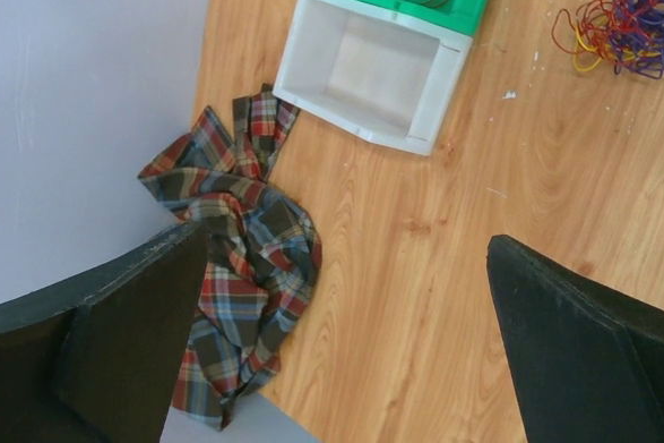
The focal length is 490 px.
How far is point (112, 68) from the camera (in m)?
0.64
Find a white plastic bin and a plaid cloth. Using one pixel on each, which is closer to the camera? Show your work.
White plastic bin: pixel (370, 68), depth ~ 55.7 cm
Plaid cloth: pixel (204, 177), depth ~ 70.2 cm
Compare the depths: 55.7 < 70.2
Closer to the camera: white plastic bin
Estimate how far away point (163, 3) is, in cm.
66.9
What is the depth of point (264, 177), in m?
0.66
